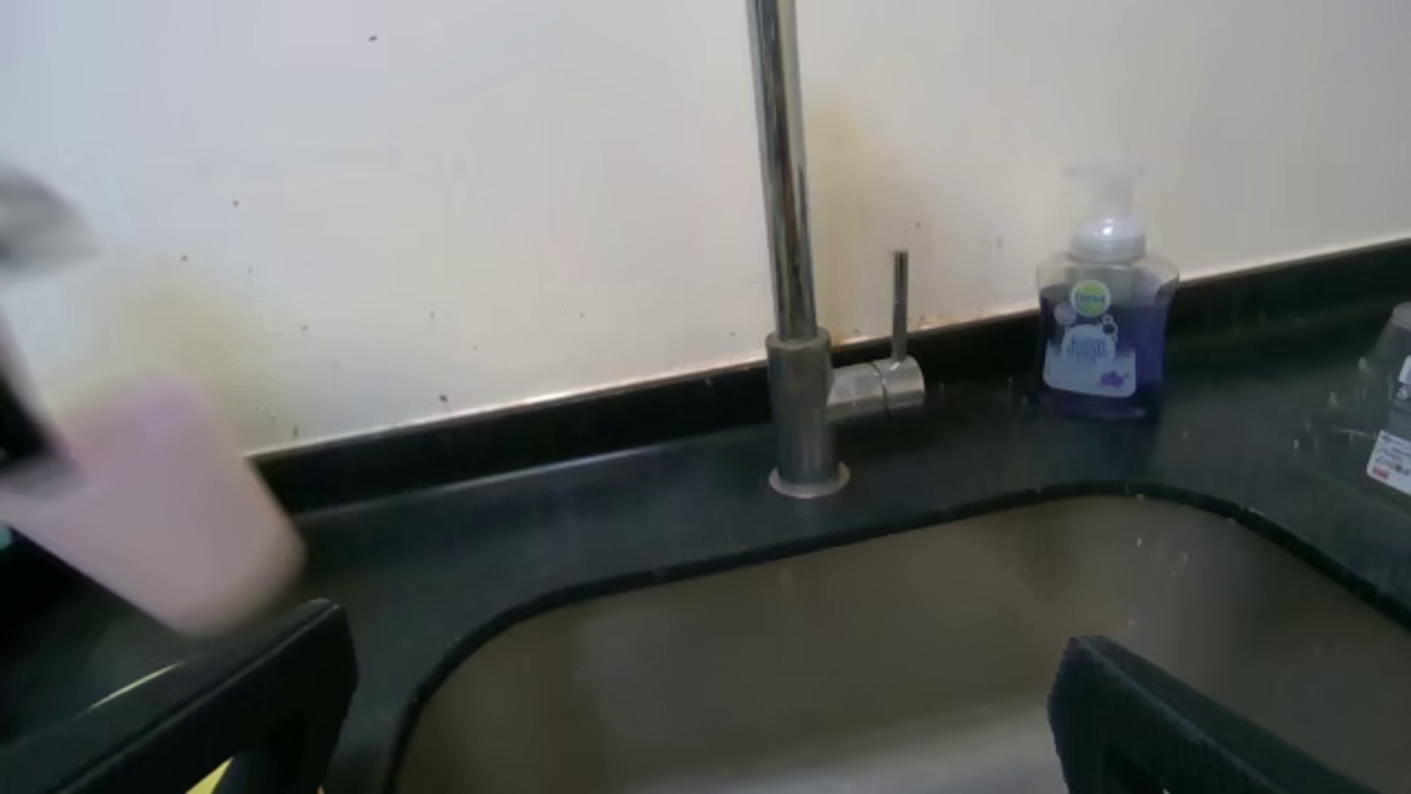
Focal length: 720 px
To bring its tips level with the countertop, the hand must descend 17.5 cm.
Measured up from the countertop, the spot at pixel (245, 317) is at 13.6 cm.
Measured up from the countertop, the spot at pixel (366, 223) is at 17.9 cm.
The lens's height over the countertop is 24.8 cm.
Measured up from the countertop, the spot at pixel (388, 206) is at 18.7 cm.
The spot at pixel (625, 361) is 6.1 cm above the countertop.
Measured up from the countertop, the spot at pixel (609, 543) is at 0.0 cm.
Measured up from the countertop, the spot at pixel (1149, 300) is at 7.4 cm.
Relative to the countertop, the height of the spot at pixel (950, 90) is 20.3 cm.
